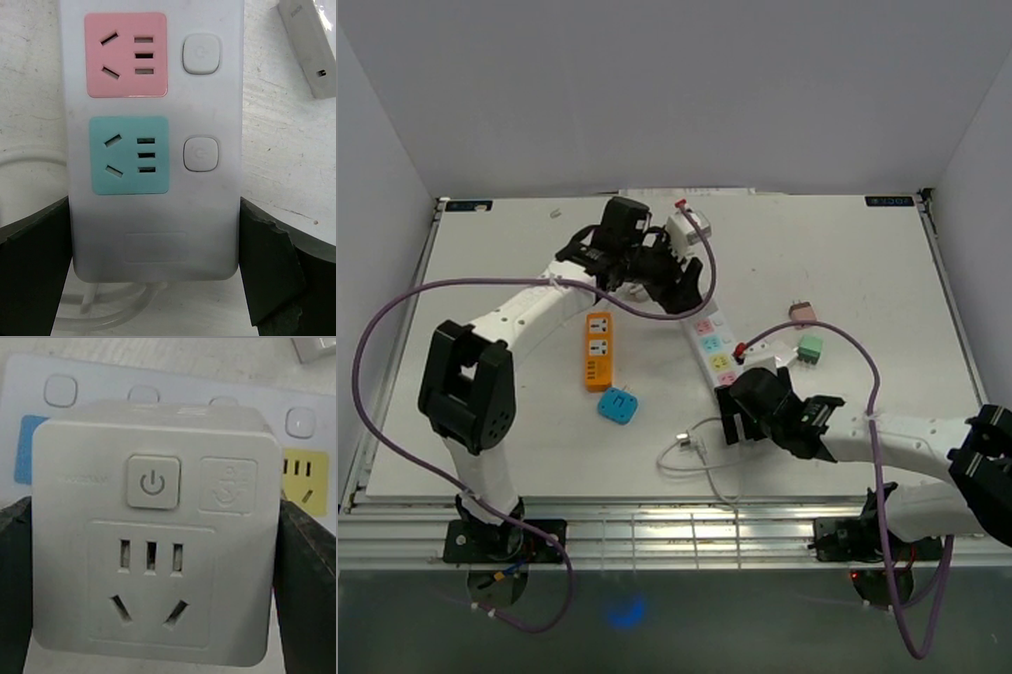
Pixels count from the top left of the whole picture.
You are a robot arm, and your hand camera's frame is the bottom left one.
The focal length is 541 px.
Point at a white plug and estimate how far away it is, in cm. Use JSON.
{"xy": [152, 522], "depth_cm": 12.7}
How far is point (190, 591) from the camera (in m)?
0.13
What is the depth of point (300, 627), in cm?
10.9
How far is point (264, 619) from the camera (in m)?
0.13
